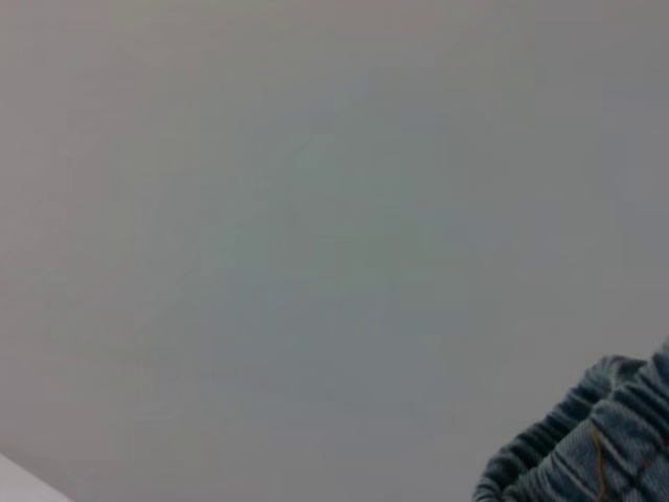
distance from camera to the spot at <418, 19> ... 31.6 cm
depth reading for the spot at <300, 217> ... 38.4 cm
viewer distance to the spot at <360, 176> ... 36.1 cm
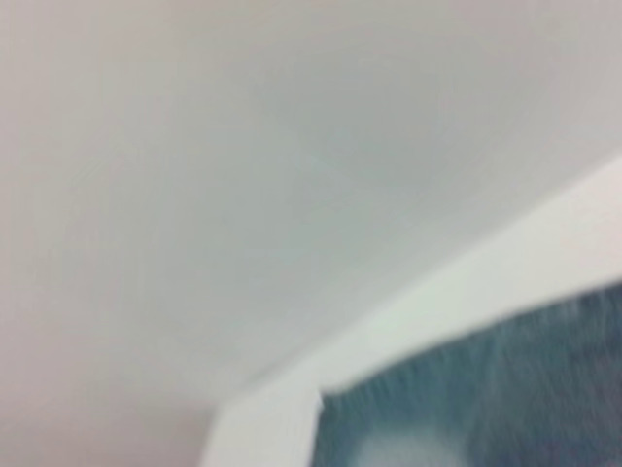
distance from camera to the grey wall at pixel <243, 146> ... 48.3 cm
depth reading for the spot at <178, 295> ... 66.1 cm
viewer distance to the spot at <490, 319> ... 44.9 cm
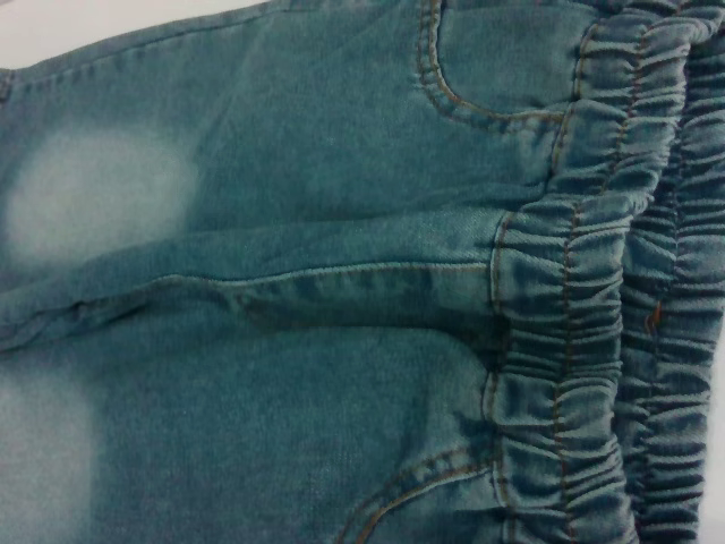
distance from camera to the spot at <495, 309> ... 24.5 cm
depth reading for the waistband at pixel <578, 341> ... 23.1 cm
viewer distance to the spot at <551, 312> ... 23.4 cm
